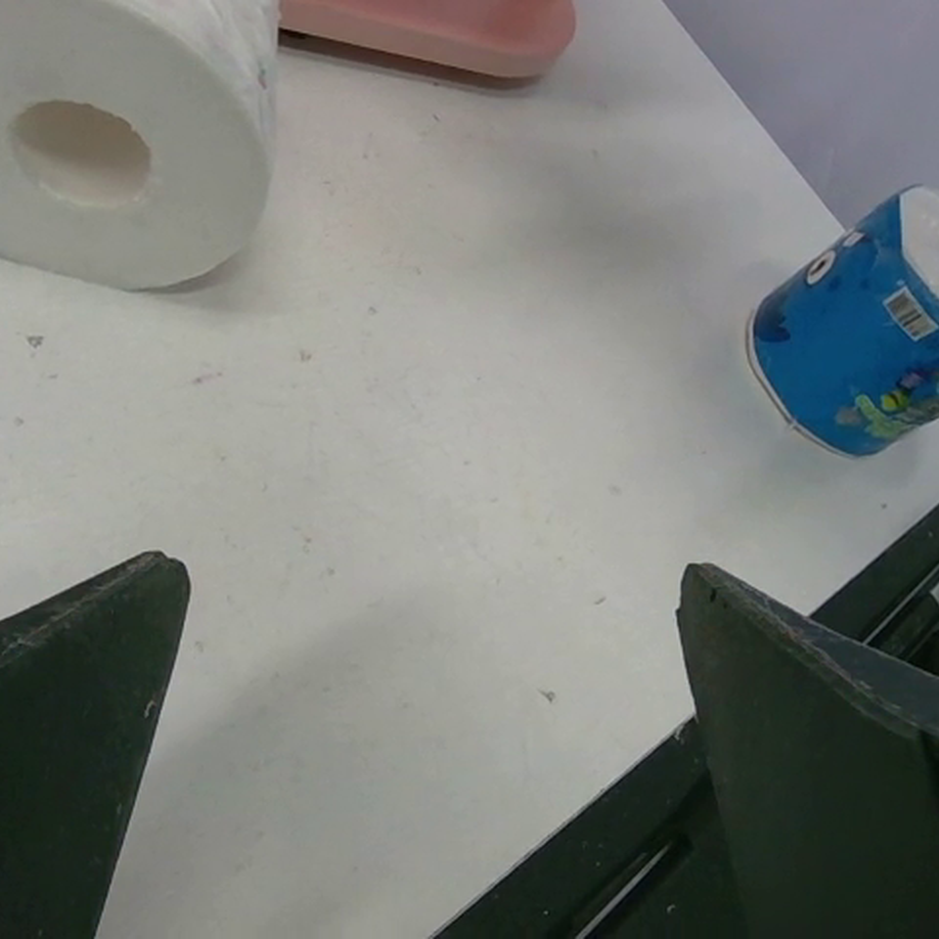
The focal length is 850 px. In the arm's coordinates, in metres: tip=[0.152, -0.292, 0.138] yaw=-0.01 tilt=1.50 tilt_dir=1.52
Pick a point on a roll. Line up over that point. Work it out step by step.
Roll: pixel (73, 112)
Spot straight below the gripper: (225, 759)
Gap right in the image ≈ -0.093 m
Gap up in the image ≈ 0.161 m
Image right, in the arm's axes = (cos(yaw), sin(yaw)) = (cos(-0.01), sin(-0.01)) = (1.000, -0.010)
Image up, in the arm's axes = (-sin(yaw), cos(yaw)) = (0.010, 1.000)
Move = gap right × image right + gap up × image up = -0.093 × (1.000, -0.010) + 0.161 × (0.010, 1.000) = (-0.091, 0.162) m
New position = tip + move = (0.152, -0.292) + (-0.091, 0.162) = (0.061, -0.130) m
Distance to move = √((-0.091)² + 0.162²) = 0.186 m
Lined up before the move (within 0.02 m)? 0.186 ≥ 0.02, so no
